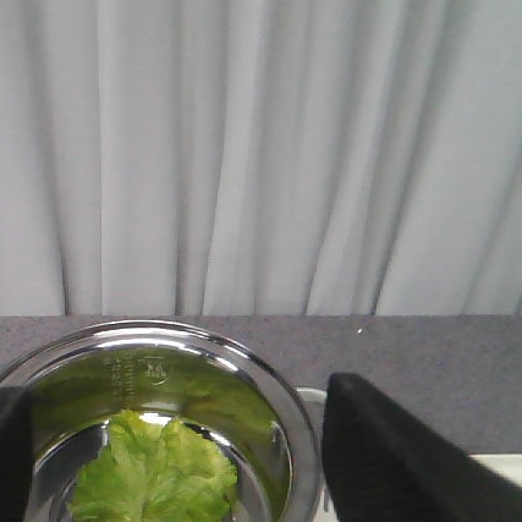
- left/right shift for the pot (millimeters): left by 6
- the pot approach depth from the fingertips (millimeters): 331
